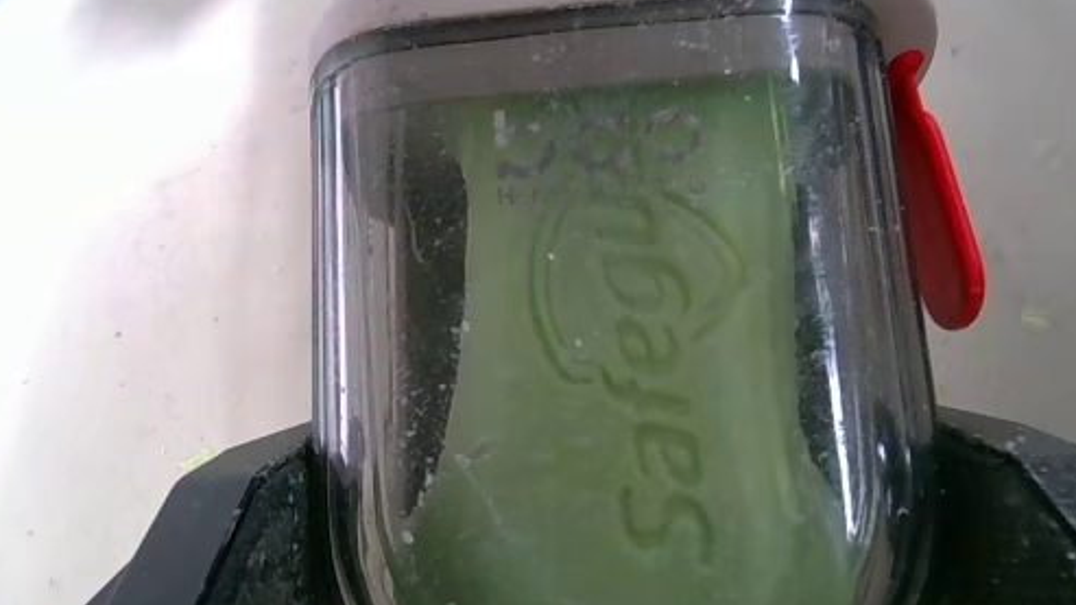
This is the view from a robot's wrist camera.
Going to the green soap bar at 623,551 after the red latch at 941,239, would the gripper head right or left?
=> left
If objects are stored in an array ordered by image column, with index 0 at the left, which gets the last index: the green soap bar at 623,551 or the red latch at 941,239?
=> the red latch
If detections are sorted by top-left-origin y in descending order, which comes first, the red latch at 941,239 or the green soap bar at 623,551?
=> the green soap bar
